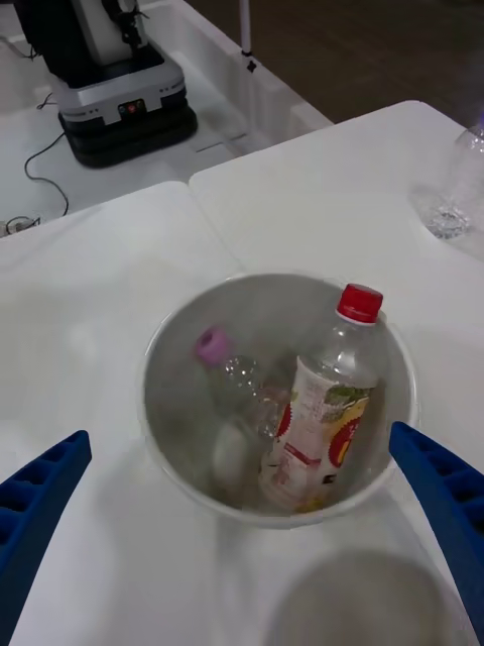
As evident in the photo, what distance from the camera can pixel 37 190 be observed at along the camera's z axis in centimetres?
211.0

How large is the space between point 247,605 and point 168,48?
3.38 m

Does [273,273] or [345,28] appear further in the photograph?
[345,28]

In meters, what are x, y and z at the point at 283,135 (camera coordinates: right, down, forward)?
(0.238, -0.983, 2.038)

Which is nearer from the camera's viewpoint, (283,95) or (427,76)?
(283,95)

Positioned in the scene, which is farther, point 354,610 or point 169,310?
point 169,310

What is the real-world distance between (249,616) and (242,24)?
73.89 inches

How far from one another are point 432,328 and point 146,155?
209.2 cm

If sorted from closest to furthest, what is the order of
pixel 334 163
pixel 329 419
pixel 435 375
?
pixel 329 419, pixel 435 375, pixel 334 163

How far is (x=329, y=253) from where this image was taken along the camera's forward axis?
67.2 cm

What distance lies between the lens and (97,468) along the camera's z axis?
1.607 feet

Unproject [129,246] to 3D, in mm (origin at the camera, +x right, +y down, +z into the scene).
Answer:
(-193, -142, 709)

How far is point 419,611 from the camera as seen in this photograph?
0.39 metres

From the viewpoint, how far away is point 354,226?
2.320ft

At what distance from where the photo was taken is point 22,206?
6.694 ft

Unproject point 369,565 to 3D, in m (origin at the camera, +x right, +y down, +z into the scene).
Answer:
(0.139, 0.253, 0.414)

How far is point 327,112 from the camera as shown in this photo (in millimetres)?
2352

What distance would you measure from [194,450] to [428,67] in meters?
3.19

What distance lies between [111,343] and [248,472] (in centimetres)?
28.3

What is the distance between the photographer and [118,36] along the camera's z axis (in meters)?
1.92

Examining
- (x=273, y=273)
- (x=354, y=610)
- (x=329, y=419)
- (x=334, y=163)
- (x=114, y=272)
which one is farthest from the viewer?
(x=334, y=163)

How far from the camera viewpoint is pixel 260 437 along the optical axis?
466mm

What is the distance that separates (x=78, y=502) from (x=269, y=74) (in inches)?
89.90
